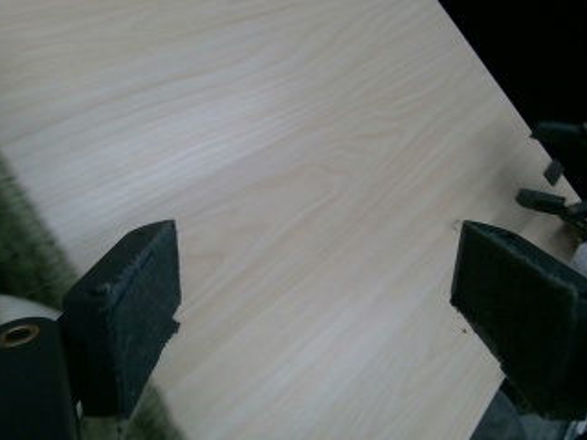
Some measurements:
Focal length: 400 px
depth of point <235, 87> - 330 millimeters
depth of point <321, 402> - 278 millimeters
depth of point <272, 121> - 337 millimeters
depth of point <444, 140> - 440 millimeters
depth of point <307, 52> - 385 millimeters
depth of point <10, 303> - 184 millimeters
